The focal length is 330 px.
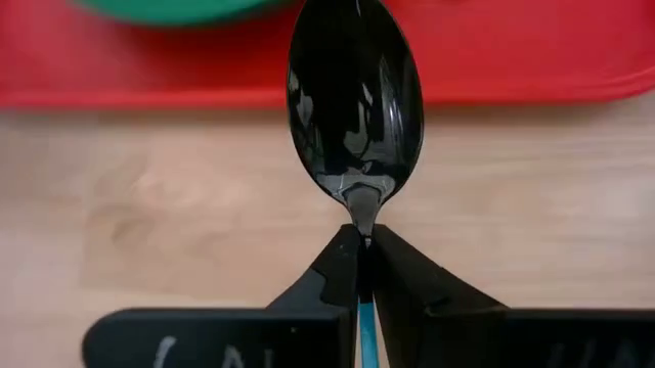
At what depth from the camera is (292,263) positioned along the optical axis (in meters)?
0.177

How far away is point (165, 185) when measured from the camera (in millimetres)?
195

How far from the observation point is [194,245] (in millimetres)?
185

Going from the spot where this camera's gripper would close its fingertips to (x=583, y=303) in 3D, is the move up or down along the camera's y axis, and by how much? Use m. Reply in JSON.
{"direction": "down", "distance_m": 0.037}

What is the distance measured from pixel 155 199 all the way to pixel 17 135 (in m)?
0.110

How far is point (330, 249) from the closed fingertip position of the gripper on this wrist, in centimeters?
2.6

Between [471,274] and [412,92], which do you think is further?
[471,274]

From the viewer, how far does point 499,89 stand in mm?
170

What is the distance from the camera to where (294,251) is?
17.8cm

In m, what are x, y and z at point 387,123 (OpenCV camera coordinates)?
(0.018, -0.020, 0.106)

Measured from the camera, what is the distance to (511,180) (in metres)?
0.172

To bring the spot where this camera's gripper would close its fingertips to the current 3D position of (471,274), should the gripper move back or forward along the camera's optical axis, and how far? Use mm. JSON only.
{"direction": "forward", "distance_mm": 56}

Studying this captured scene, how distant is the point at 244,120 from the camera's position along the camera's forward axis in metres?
0.197

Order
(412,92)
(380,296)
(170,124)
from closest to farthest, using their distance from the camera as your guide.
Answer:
(380,296)
(412,92)
(170,124)

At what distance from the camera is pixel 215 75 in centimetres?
20.1

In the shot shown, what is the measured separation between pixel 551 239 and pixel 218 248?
17.3 cm

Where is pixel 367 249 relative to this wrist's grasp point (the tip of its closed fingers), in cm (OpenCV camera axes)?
(0.1, -0.1, -1.3)

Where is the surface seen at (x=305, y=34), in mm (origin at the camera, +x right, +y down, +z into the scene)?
(-8, -50, 108)

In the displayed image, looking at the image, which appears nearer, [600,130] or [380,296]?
[380,296]

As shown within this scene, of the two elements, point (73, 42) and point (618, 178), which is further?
point (73, 42)

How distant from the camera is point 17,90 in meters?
0.204

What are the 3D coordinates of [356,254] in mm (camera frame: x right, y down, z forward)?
(7, 17, 83)

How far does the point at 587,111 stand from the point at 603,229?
6.2 cm

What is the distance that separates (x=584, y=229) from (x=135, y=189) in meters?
0.246

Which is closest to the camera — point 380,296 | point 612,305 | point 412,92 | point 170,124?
point 380,296

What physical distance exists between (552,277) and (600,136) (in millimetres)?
78

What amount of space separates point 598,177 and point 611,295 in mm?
58
